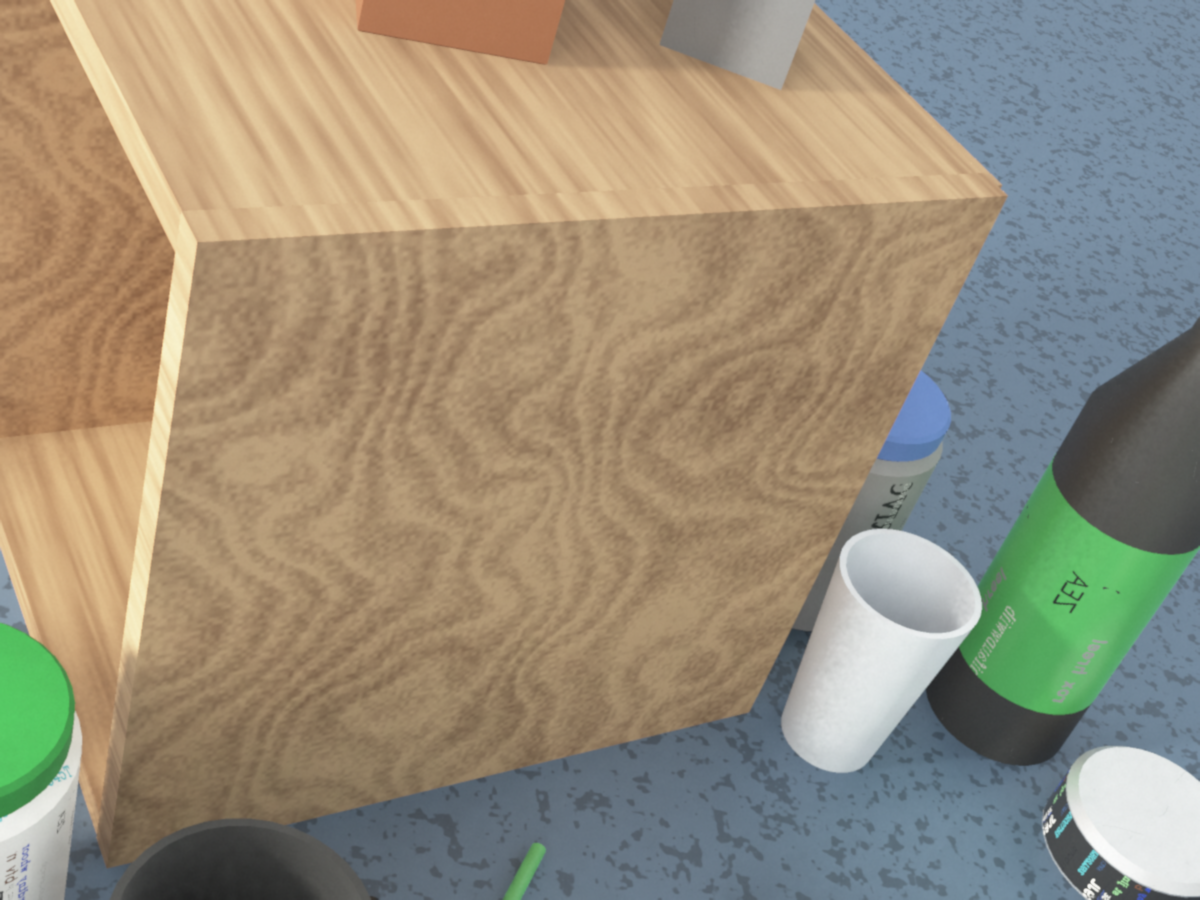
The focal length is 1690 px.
- Is it pixel <952, 571> or pixel <193, 819> that's closer to the camera? Return JSON.
- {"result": "pixel <193, 819>"}
- If you stretched a string from pixel <33, 655> straight to the cup at <873, 652>, how long would it be (meters)? Roughly is fine. Return JSON.
- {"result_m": 0.36}
- What's the straight distance from pixel <193, 819> over to pixel <815, 588> (meters)? Roughly is fine. Return JSON.
- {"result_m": 0.33}
- Pixel <815, 588> and pixel <468, 881>: which one is nearer to the camera? Return JSON.
- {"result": "pixel <468, 881>"}
- Tell me how far into the scene the cup at <873, 652> sits, measured from the camera. In meters, please. Roughly is fine. Return JSON.
- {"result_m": 0.74}
- Who's closer to the camera, pixel <45, 531> or pixel <33, 655>? Return JSON.
- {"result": "pixel <33, 655>"}
- I'm wondering how far pixel <468, 881> is from pixel <926, 130>. In meters, please. Roughly is fine. Return JSON.
- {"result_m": 0.35}
- Does the gap between the lens and pixel <926, 130> exceed 1 m? Return JSON.
- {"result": false}
